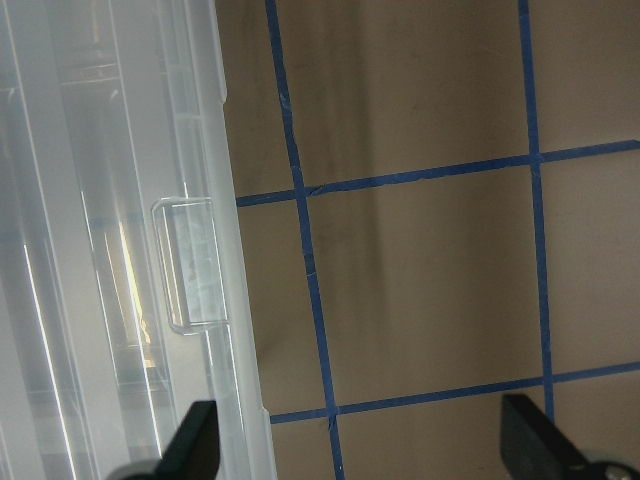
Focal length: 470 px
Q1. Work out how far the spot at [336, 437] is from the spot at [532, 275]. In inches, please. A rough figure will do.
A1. around 11 in

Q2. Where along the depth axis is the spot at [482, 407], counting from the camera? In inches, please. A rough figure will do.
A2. around 20 in

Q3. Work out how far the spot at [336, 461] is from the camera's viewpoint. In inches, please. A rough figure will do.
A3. around 20 in

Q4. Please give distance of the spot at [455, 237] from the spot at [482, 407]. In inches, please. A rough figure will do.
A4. around 8 in

